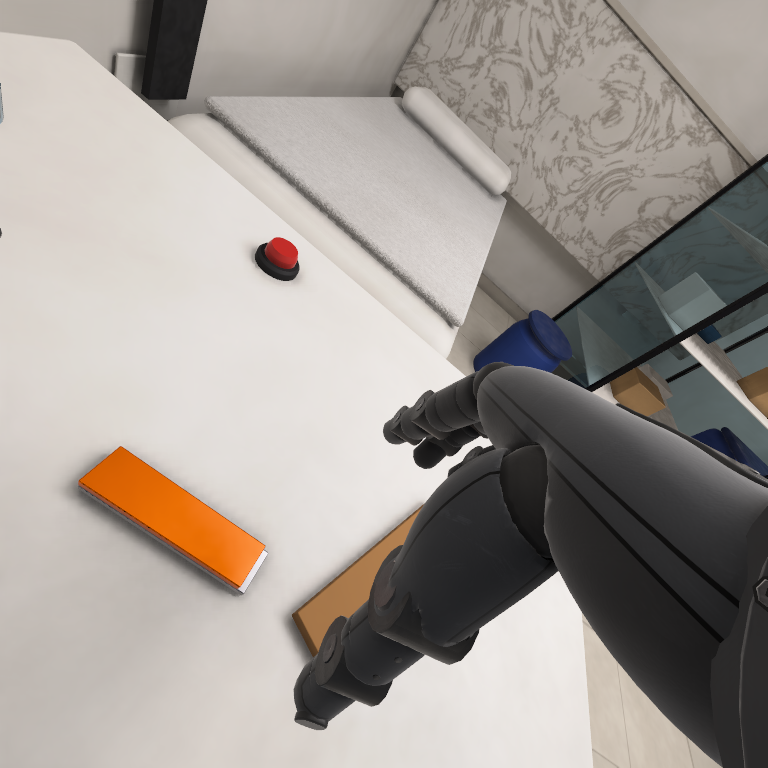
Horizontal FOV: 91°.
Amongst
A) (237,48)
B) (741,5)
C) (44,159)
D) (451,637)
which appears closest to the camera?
(451,637)

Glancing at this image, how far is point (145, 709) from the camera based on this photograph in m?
0.209

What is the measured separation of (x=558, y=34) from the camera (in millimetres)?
1887

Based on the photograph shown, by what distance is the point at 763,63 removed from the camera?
182.3 cm

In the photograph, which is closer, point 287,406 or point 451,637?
point 451,637

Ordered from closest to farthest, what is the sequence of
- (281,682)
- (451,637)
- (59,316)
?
(451,637) → (281,682) → (59,316)

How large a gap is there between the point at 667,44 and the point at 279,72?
1986mm

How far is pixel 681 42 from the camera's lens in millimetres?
1868

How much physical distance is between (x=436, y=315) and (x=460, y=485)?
939 millimetres

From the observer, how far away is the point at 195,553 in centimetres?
25.0

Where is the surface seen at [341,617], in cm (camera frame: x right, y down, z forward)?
(-1.4, 7.5, 12.0)

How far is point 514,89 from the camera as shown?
6.764 ft

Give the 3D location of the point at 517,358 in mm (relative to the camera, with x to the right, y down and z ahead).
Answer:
(689, -132, 1938)

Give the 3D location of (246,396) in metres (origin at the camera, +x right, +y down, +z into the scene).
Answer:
(-0.129, 0.012, 0.353)

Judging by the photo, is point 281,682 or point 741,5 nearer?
point 281,682

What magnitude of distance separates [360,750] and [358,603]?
0.086 m

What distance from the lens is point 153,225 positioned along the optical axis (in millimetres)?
401

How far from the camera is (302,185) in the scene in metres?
0.925

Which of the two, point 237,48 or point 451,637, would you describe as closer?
point 451,637

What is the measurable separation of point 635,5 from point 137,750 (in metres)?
2.969

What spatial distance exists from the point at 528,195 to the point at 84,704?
272.7 cm

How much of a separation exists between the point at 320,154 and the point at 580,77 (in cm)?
177.0

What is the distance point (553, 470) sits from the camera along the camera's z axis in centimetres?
7.5
